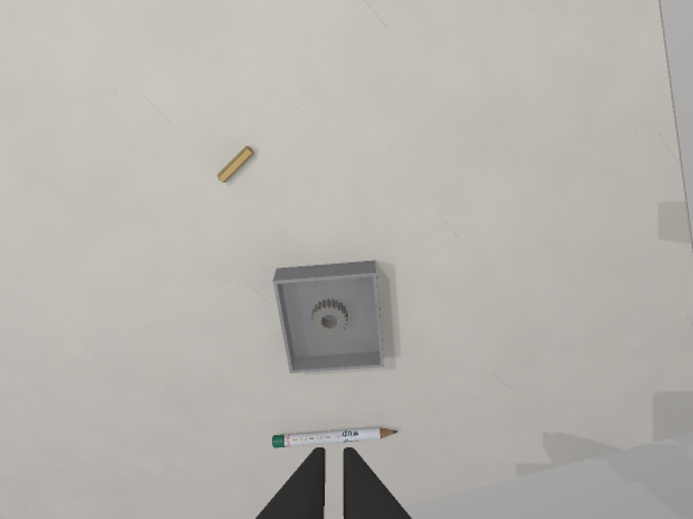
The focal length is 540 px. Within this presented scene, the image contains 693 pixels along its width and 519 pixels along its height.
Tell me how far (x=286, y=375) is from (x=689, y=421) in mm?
395

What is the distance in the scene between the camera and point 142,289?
0.471m

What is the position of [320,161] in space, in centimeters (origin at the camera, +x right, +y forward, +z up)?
(-2.0, 41.6, 7.6)

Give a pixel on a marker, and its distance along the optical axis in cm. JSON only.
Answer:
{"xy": [330, 437], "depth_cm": 53.2}

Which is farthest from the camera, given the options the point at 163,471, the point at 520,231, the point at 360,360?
the point at 163,471

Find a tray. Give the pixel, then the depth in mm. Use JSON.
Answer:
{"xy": [347, 292], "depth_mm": 465}

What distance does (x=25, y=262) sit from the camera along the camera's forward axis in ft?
1.514

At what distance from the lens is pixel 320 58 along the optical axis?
0.382 metres

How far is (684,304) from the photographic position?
18.42 inches

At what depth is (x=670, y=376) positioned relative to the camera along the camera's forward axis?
0.503m

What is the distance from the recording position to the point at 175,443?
0.554 m

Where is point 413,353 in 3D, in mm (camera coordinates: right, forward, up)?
(62, 497, -86)

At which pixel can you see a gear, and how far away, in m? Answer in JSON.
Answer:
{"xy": [325, 323], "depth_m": 0.472}

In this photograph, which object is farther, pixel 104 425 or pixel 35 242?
pixel 104 425

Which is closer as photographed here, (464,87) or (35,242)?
(464,87)

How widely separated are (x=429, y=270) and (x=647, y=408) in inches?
10.46

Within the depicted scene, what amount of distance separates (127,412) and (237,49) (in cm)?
36.6

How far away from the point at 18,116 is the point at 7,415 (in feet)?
1.019

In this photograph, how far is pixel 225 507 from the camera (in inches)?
23.47

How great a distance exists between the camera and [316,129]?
15.95 inches
